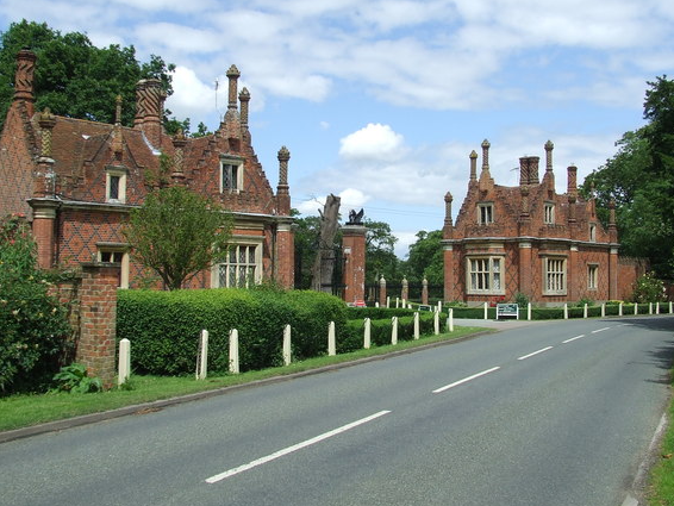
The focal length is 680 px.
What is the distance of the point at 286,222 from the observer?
3052 centimetres

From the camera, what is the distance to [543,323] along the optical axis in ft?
120

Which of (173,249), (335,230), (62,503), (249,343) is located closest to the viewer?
(62,503)

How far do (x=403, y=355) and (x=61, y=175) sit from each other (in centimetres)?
1469

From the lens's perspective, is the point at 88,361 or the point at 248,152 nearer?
the point at 88,361

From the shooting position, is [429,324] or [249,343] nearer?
[249,343]

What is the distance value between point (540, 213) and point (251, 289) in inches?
1236

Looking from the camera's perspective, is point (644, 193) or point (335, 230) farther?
point (644, 193)

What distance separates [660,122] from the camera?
33869mm

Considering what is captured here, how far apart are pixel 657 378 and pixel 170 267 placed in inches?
508

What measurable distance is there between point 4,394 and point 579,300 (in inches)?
1690

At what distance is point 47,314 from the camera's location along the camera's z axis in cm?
1290

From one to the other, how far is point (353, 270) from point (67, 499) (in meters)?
25.7

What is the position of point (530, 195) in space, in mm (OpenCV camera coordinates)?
(13053, -3856, 46030)

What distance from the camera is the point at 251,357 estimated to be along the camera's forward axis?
1628cm

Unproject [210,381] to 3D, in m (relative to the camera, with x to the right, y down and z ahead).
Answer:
(-2.58, 2.62, 13.96)

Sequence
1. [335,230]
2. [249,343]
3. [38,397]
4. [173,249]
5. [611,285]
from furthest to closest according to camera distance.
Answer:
[611,285] → [335,230] → [173,249] → [249,343] → [38,397]

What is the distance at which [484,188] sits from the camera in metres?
46.2

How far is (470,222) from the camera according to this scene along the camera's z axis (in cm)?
4681

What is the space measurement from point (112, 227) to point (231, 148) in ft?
20.9

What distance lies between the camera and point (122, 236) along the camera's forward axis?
26.5 m

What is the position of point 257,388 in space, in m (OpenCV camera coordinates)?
(-1.57, 2.70, 13.61)

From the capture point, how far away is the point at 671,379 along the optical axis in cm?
1503
